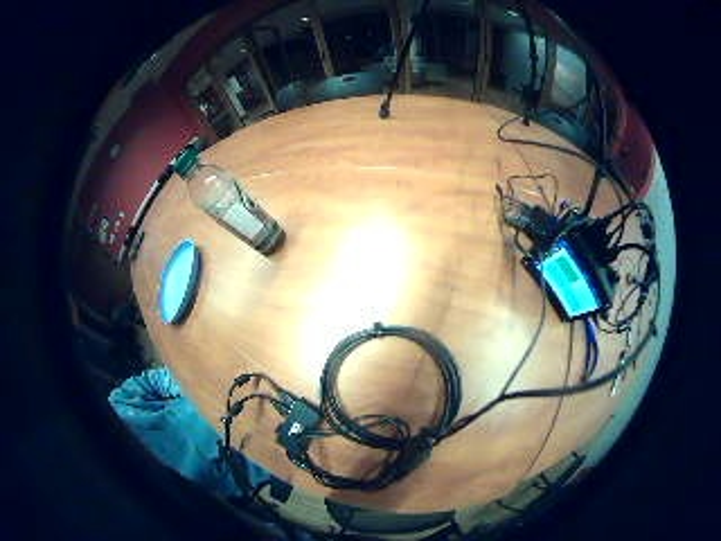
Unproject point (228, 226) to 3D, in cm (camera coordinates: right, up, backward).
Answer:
(-20.3, 5.0, -20.5)

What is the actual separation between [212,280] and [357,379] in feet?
1.195

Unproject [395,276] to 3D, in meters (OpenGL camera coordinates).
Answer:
(0.039, -0.021, -0.224)

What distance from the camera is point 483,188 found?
251mm

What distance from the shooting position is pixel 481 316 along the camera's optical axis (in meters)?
0.180

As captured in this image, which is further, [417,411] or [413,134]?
[413,134]

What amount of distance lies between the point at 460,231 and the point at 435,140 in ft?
0.835

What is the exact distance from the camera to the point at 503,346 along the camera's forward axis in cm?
15.9

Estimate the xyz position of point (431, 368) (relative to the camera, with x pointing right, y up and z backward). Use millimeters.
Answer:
(78, -129, -173)

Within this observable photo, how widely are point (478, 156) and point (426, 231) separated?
9.40 inches

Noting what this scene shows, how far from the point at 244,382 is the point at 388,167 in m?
0.450

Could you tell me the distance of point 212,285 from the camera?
0.289 metres

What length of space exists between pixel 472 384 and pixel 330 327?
19.3 cm

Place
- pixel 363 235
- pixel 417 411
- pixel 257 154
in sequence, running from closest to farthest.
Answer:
pixel 417 411, pixel 363 235, pixel 257 154

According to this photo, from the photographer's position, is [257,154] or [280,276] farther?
[257,154]

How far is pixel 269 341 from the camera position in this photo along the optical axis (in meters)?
0.219

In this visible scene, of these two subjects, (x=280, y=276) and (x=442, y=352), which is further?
(x=280, y=276)

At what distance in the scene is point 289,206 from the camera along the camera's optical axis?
326 millimetres

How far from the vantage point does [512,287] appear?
0.599ft

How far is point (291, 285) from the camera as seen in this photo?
25.0 centimetres

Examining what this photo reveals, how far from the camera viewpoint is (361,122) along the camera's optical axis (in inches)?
16.73

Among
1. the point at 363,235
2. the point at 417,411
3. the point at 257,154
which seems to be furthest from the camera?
the point at 257,154

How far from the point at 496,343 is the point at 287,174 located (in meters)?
0.533
